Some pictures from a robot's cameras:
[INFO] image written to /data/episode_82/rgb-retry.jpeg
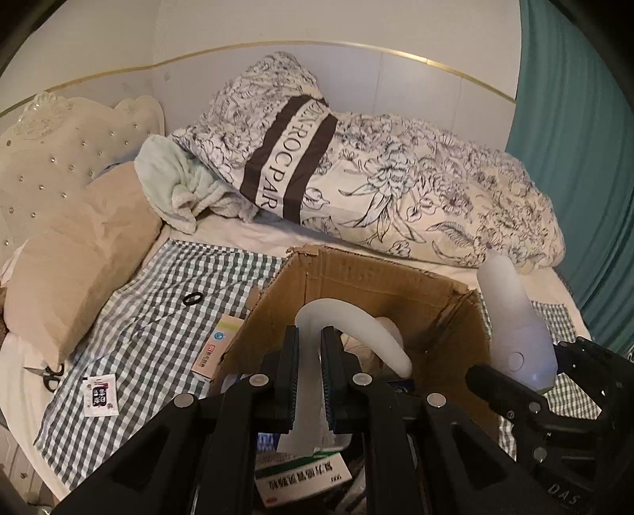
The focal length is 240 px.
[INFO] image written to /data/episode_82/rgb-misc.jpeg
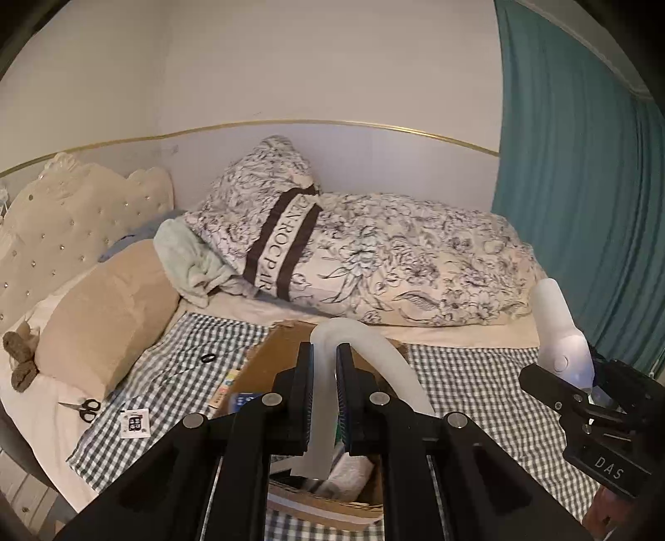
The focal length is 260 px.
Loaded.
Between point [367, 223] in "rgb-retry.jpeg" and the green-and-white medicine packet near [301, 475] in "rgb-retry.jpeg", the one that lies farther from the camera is point [367, 223] in "rgb-retry.jpeg".
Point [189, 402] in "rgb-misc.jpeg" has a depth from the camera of 16.5 inches.
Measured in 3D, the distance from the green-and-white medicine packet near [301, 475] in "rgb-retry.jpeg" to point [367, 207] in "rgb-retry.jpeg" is 17.1 inches.
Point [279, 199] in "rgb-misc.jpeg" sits 27.4 inches from the camera.
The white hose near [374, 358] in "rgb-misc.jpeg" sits 5.2 inches from the camera.
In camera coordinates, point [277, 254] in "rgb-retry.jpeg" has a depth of 20.5 inches.
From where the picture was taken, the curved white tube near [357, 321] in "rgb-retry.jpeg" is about 5.3 inches away.
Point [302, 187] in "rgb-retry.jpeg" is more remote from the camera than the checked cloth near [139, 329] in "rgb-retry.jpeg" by 5.0 inches.
